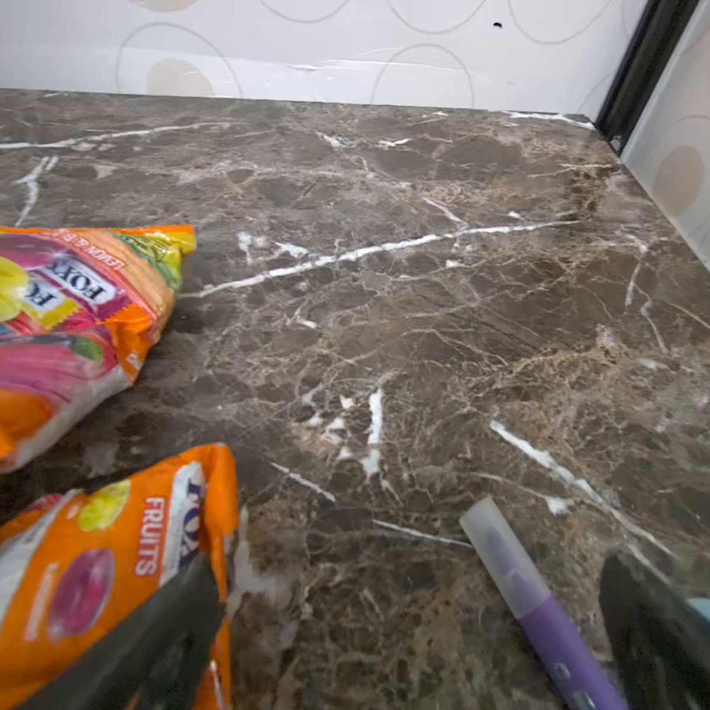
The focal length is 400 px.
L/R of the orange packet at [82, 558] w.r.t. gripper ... left
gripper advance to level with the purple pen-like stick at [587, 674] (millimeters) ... 6
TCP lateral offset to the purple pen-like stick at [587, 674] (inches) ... right: 2
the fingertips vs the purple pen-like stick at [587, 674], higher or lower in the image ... higher
